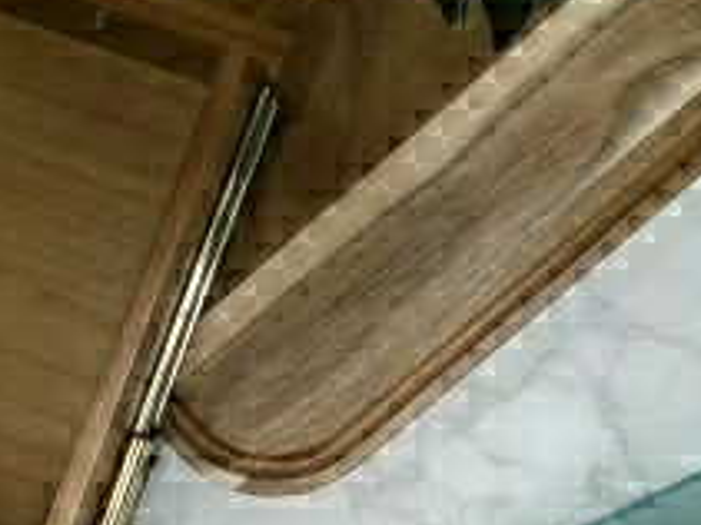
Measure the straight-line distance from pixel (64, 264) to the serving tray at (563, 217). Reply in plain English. 21.1 cm
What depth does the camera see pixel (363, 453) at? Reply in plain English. The depth is 43.2 cm.
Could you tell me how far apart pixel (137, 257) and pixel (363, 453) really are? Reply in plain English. The distance is about 12.5 cm.
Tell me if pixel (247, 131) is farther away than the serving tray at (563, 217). no
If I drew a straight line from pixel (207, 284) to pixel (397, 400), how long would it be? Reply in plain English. Close to 9.9 cm.
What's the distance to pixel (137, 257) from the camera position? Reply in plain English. About 42.7 cm from the camera.
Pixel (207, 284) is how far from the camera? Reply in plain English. About 38.7 cm from the camera.
